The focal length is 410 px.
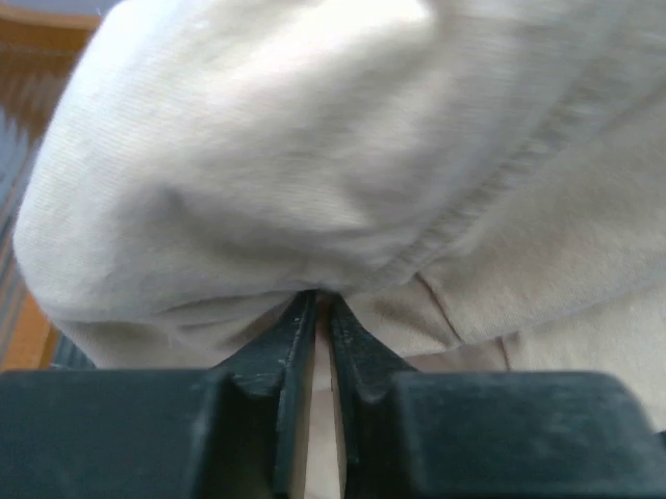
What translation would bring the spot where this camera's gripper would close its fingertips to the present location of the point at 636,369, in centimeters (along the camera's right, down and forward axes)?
(15.2, 3.8, 4.5)

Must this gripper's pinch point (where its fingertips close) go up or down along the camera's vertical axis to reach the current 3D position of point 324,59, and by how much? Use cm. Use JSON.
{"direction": "up", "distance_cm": 5.1}

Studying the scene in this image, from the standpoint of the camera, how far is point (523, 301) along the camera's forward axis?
15.2 cm

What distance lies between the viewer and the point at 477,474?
2.9 centimetres

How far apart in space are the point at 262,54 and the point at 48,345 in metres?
0.204

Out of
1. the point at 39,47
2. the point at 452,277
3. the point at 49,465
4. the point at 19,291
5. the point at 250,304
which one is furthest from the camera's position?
the point at 39,47

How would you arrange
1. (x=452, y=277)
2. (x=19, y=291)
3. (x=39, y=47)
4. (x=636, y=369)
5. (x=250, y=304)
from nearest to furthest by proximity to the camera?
(x=250, y=304), (x=452, y=277), (x=636, y=369), (x=19, y=291), (x=39, y=47)

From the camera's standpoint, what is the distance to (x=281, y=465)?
6.1 cm

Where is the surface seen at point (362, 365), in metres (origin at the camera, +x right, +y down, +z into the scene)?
(0.008, 0.023, 0.082)

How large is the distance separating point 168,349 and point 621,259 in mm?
155

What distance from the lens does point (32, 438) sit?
0.100ft

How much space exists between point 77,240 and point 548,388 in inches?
3.33

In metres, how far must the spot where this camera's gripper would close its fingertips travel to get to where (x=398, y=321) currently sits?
0.034

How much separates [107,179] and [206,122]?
22mm

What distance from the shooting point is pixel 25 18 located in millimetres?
257

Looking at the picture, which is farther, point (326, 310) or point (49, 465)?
point (326, 310)

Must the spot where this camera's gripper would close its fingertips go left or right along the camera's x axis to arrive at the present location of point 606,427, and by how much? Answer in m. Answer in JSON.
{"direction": "right", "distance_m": 0.023}

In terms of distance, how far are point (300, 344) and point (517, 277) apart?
3.73 inches

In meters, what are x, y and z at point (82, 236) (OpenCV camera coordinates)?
(-0.048, -0.003, 0.081)

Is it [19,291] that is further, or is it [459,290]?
[19,291]

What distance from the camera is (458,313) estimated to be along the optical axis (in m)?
0.158

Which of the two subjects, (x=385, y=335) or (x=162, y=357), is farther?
(x=385, y=335)

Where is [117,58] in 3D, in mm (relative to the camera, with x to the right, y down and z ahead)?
(-36, -34, 70)

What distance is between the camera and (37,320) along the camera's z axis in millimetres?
205

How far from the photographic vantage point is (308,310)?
12.2 cm

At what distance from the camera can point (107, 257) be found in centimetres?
8.3

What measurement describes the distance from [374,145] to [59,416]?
0.067 m
